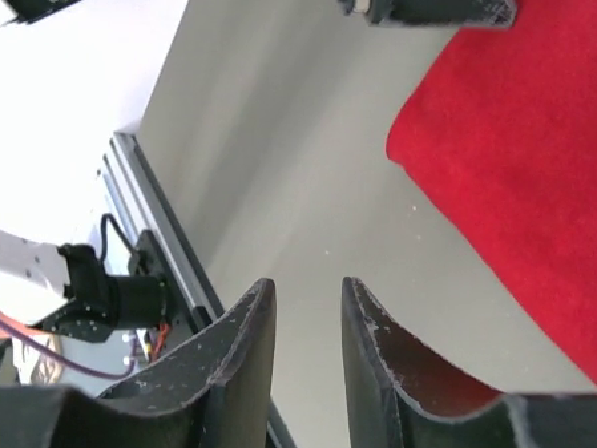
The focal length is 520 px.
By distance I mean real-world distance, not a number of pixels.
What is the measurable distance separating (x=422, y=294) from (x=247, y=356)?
28.2 centimetres

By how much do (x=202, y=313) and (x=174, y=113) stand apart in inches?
10.11

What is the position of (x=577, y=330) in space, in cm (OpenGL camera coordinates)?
(14.6, -5.5, -26.5)

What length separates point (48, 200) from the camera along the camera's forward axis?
83.4cm

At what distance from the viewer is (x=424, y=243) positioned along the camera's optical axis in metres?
0.357

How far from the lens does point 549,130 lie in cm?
27.5

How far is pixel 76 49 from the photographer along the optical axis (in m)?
0.699

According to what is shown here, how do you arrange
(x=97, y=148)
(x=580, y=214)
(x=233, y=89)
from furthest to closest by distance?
1. (x=97, y=148)
2. (x=233, y=89)
3. (x=580, y=214)

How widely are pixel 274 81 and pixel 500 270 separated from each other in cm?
29.8

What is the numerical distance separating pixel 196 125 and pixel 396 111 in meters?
0.301

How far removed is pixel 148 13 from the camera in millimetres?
707

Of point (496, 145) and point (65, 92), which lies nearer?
point (496, 145)

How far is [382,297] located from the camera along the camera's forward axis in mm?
382

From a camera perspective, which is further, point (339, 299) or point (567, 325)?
point (339, 299)

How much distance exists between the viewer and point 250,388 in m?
0.093

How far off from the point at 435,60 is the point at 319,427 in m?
0.294

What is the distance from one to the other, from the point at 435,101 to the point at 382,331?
25.6 centimetres

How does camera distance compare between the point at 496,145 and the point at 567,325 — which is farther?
the point at 496,145

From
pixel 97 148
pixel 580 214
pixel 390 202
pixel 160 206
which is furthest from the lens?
pixel 97 148

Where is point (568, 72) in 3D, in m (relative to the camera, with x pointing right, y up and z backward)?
(0.143, 0.080, -0.267)

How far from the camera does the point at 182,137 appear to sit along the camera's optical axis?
2.088 feet

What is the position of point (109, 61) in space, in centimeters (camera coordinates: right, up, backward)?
(-26.2, 22.6, -73.0)

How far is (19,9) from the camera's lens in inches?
10.28
